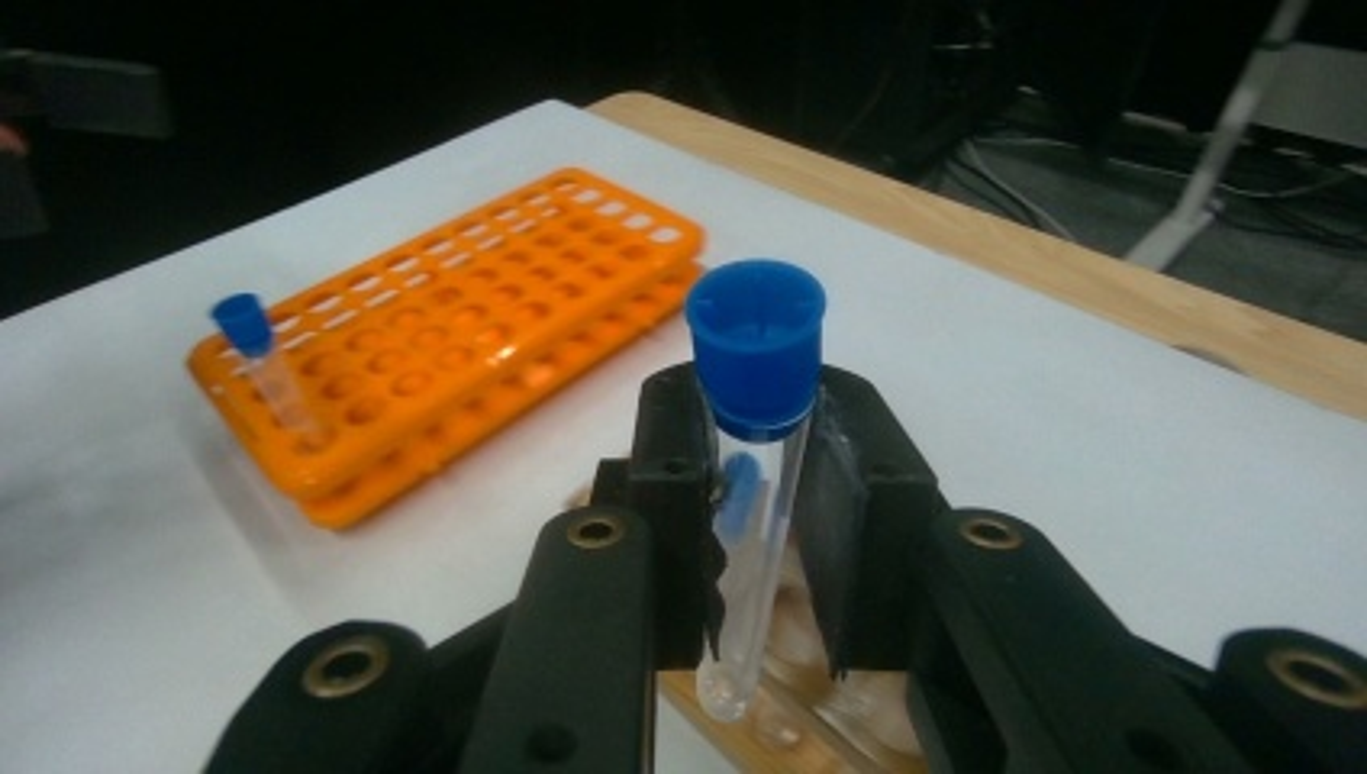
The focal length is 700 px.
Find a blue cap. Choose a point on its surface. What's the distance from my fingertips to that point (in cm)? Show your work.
Where the fingertips would meet: pixel (737, 427), depth: about 11.2 cm
Blue cap: pixel (756, 301), depth: about 7.0 cm
Ahead = object depth - fingertip depth = 7.0 - 11.2 = -4.2 cm
Right of the fingertips: about -0.2 cm
Down from the fingertips: about -1.5 cm
Distance = sqrt(ahead^2 + right^2 + down^2) = sqrt((-4.2)^2 + (-0.2)^2 + (-1.5)^2) = 4.5 cm
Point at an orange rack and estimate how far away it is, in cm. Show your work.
Location: (443, 333)
Edges: (249, 451), (639, 200)
Apparent size = sqrt((639 - 249)^2 + (451 - 200)^2) = 464 px
Actual size: about 23.8 cm
Distance = focal length * actual size / apparent size = 700 * 23.8 / 464 = 35.9 cm
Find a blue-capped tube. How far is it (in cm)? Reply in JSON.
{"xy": [240, 314], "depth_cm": 23.7}
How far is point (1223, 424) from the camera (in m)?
0.329
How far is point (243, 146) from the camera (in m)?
1.005
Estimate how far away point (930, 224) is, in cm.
50.3
